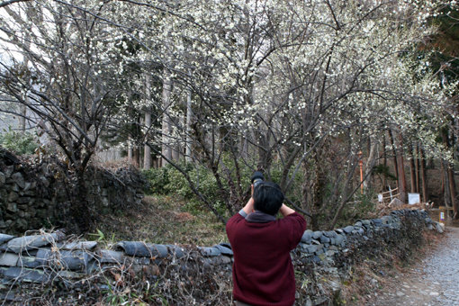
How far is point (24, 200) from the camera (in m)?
5.75
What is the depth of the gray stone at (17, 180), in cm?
573.8
